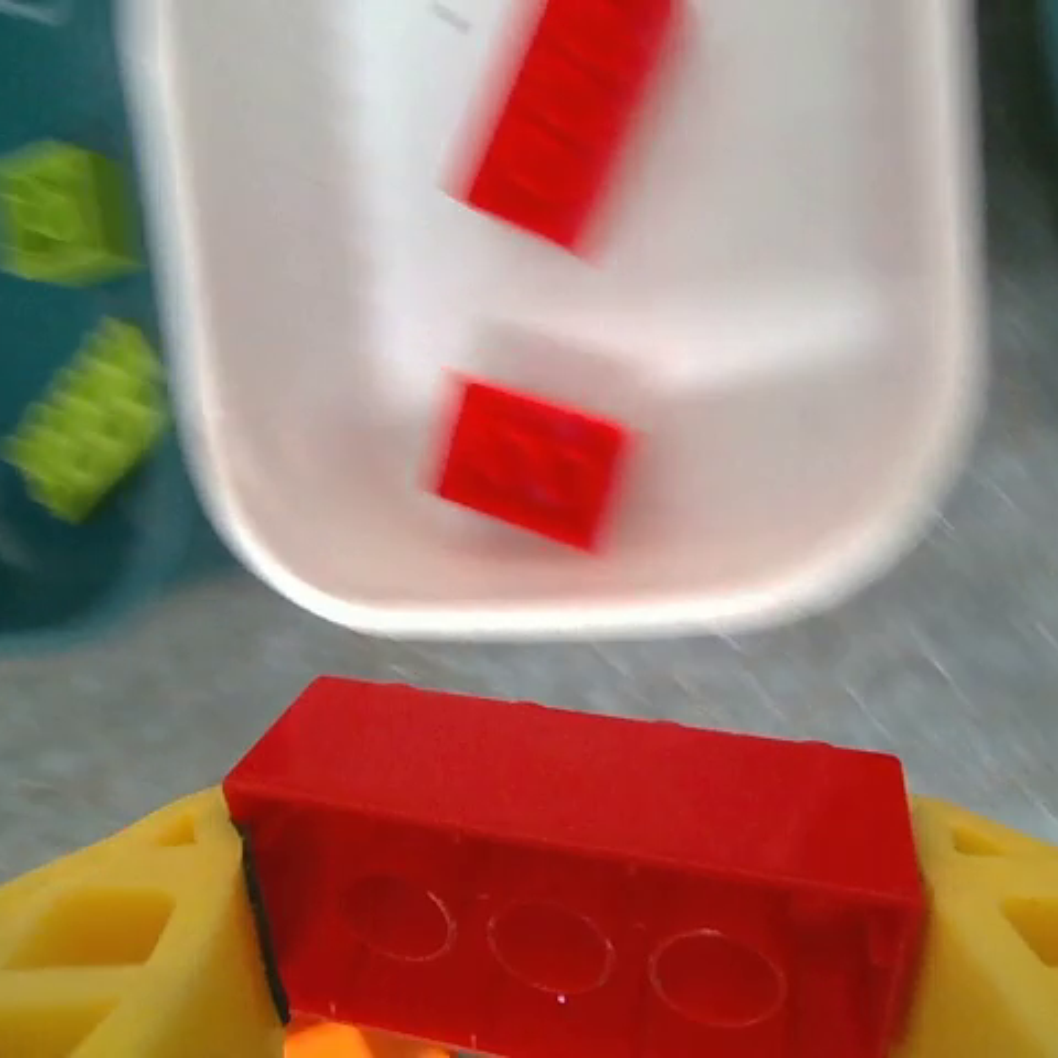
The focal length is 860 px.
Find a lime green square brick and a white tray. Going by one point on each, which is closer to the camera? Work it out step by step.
Lime green square brick: pixel (56, 197), depth ≈ 25.0 cm
White tray: pixel (774, 303), depth ≈ 21.1 cm
Comparison: 21.1 < 25.0
Answer: white tray
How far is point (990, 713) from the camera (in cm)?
20.7
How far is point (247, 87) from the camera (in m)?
0.20
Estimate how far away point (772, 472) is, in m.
0.21
